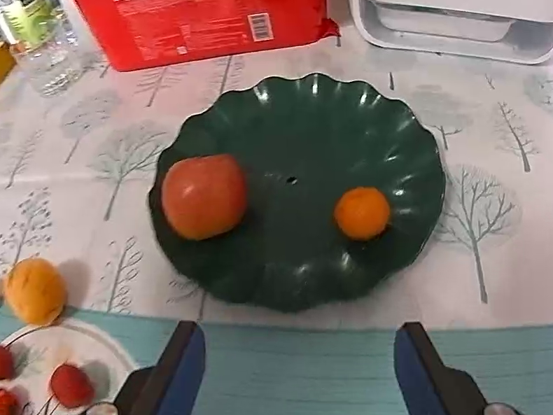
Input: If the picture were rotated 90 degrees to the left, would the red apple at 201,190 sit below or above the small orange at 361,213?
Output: Below
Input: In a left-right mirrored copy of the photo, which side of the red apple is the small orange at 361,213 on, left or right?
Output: Left
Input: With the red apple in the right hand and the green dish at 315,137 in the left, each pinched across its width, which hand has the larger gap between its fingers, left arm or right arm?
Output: Left arm
